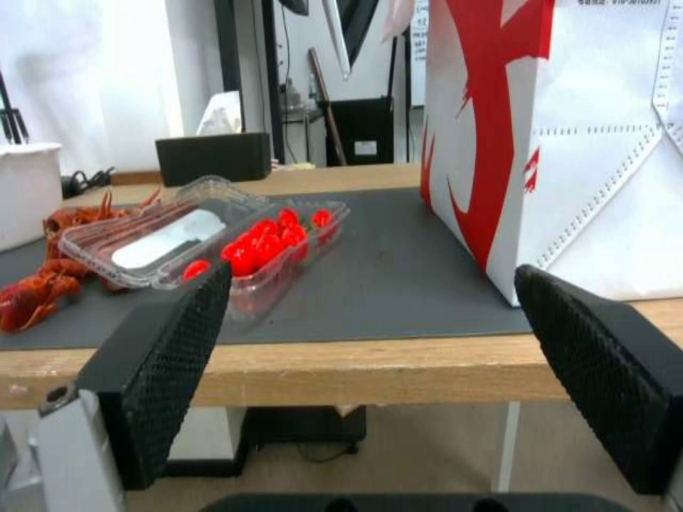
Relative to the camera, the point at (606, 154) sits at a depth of 227 mm.
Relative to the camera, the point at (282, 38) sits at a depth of 2510 mm.
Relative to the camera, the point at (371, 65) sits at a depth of 2621 mm.
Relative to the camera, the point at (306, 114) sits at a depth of 1844 mm.
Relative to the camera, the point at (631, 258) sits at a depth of 244 mm.
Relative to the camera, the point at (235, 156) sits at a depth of 747 mm.
